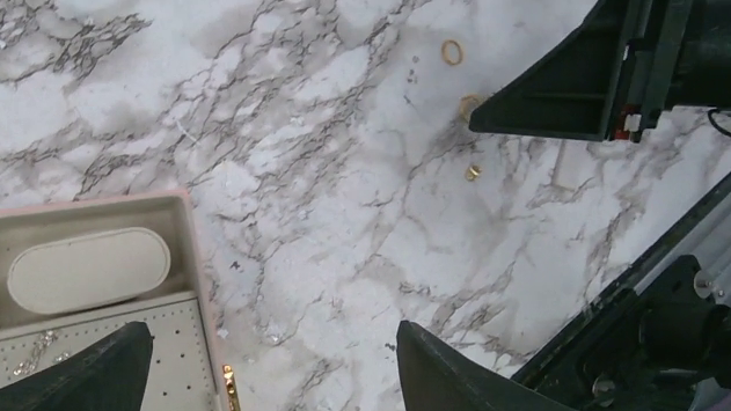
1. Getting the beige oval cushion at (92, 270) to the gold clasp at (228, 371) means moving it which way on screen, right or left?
right
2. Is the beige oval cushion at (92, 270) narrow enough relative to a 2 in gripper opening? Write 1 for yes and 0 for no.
1
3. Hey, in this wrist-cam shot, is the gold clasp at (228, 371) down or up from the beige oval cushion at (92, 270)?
down
